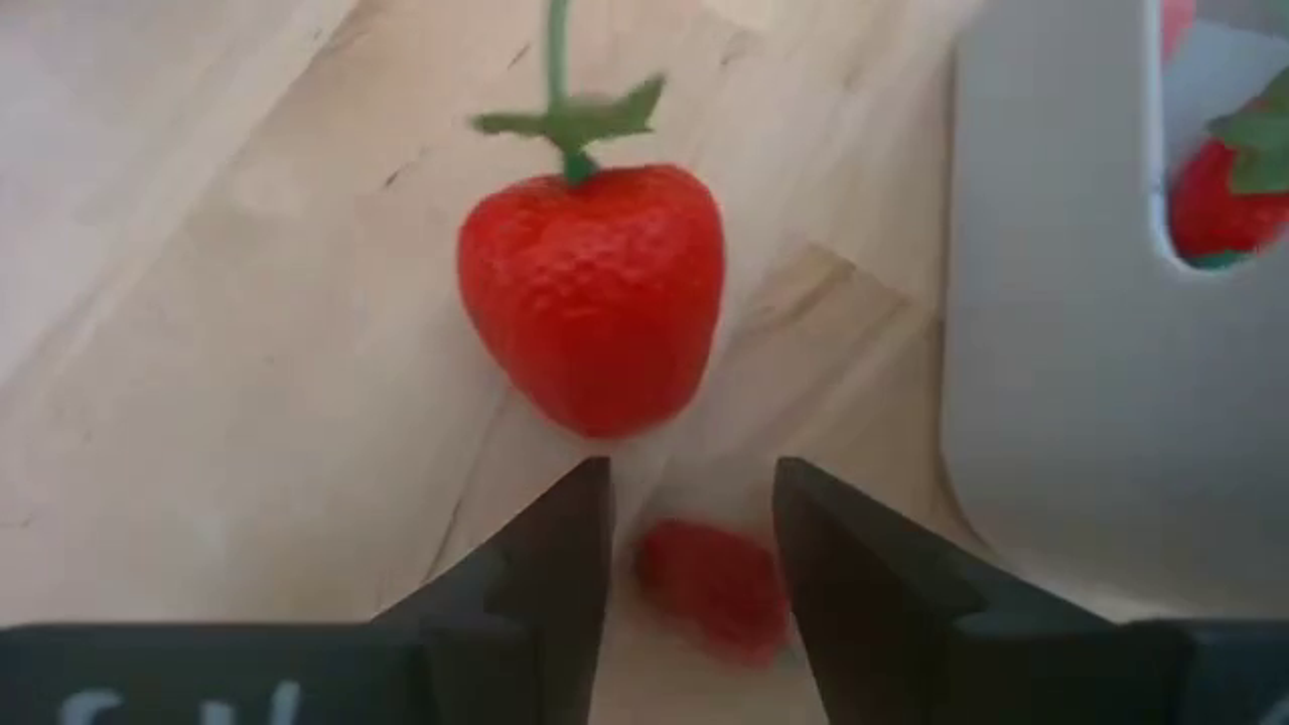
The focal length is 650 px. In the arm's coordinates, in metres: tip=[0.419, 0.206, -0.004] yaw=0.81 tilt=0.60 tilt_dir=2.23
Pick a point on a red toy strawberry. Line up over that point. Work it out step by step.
Red toy strawberry: at (591, 293)
Going straight down, the gripper lands at: (697, 480)
Error right in the image ≈ -0.020 m
Error up in the image ≈ 0.021 m
Image right, in the arm's axes = (cos(yaw), sin(yaw)) = (cos(0.81), sin(0.81)) = (0.689, 0.724)
Image up, in the arm's axes = (-sin(yaw), cos(yaw)) = (-0.724, 0.689)
Move = error right * image right + error up * image up = -0.020 * (0.689, 0.724) + 0.021 * (-0.724, 0.689) = (-0.029, 0.000) m
Target = tip + move = (0.419, 0.206) + (-0.029, 0.000) = (0.390, 0.206) m
Distance to move = sqrt((-0.029)^2 + 0.000^2) = 0.029 m
Already lined up (within 0.02 m)? 0.029 >= 0.02, so no
